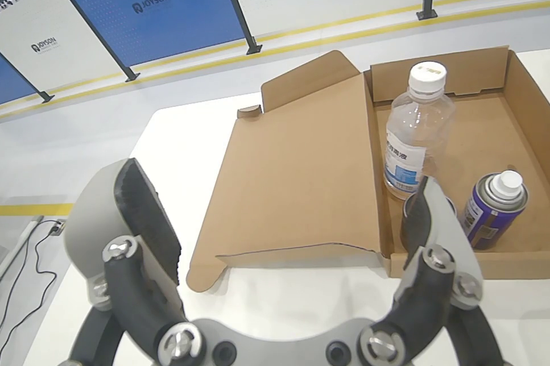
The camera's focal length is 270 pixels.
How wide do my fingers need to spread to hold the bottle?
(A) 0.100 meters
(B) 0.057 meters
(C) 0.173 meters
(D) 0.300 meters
(B)
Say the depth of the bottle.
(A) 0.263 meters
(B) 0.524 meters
(A)
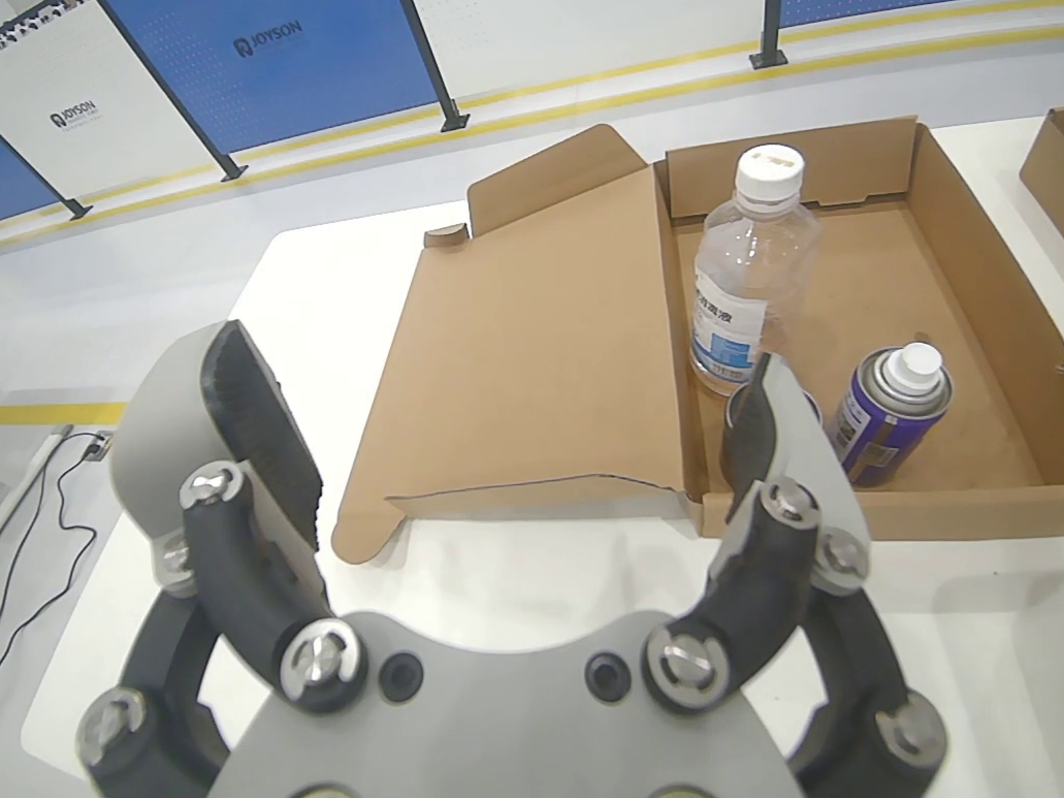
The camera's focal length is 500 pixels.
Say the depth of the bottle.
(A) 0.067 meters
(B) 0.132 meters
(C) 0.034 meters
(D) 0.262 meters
(D)
